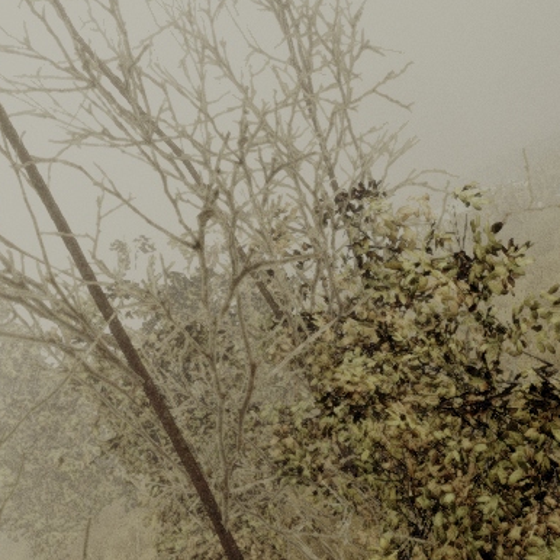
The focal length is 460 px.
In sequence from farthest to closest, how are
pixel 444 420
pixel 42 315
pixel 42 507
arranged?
pixel 42 507
pixel 444 420
pixel 42 315

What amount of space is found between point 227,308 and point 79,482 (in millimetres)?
7977

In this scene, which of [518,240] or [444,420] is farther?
[518,240]

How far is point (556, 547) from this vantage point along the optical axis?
2.37m

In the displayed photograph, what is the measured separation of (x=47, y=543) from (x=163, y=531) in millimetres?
4256

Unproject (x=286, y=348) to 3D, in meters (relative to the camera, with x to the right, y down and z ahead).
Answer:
(0.03, 0.58, 4.02)

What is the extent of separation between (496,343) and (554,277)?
9.82m

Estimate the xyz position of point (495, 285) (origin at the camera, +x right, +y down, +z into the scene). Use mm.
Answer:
(1036, 17, 2406)

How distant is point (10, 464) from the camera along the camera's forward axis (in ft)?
29.6

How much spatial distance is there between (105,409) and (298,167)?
3.66m

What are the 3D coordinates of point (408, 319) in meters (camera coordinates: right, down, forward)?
(0.89, 0.28, 3.46)

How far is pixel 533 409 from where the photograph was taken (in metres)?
2.17

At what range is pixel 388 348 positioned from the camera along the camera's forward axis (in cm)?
402

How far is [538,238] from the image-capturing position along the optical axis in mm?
14689

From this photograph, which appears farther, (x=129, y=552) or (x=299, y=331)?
(x=129, y=552)

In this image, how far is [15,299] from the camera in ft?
11.3

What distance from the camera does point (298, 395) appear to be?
185 inches

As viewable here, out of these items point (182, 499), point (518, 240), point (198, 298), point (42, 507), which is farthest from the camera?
point (518, 240)

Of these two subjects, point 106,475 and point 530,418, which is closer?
point 530,418
